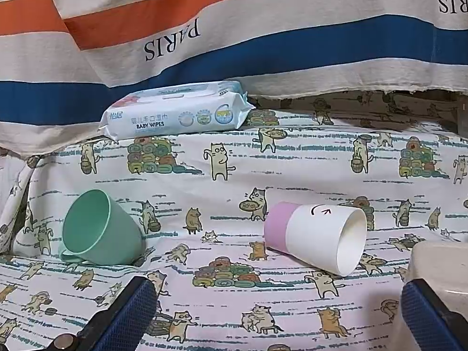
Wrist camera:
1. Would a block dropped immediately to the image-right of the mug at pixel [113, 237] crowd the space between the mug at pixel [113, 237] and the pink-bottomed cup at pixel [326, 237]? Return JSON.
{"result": "yes"}
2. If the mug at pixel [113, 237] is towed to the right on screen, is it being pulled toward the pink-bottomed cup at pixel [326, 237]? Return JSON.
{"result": "yes"}
